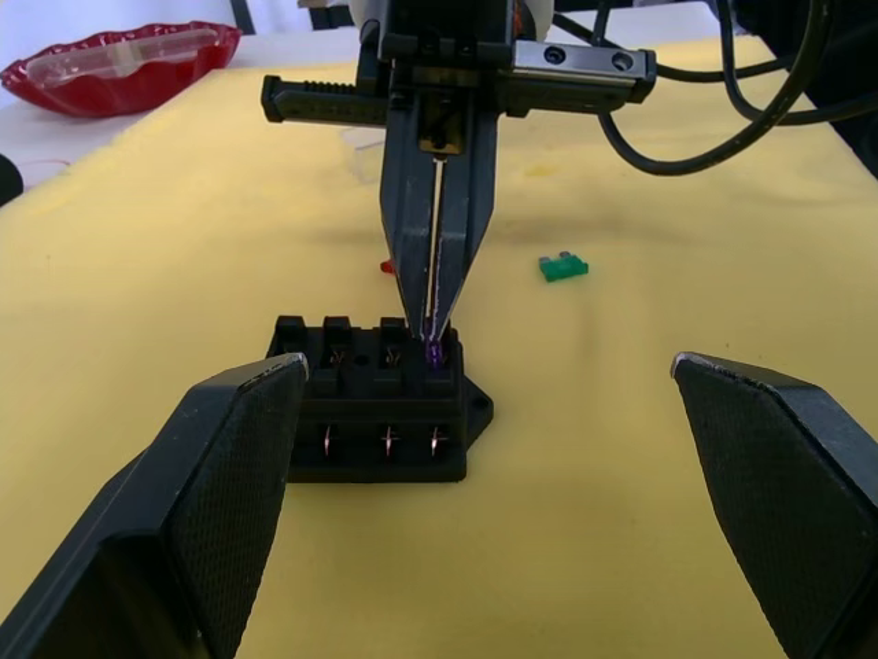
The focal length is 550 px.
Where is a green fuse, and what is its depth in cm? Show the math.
Pixel: (568, 267)
Endpoints: (540, 271), (582, 260)
Apparent span = sqrt((582 - 540)^2 + (271 - 260)^2) = 43 px
Physical span ≈ 1.9 cm
Depth = focal length * physical span / apparent span = 550 * 1.9 / 43 = 24.3 cm
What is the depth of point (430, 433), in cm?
15.9
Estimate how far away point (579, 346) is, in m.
0.19
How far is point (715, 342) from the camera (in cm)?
18.8
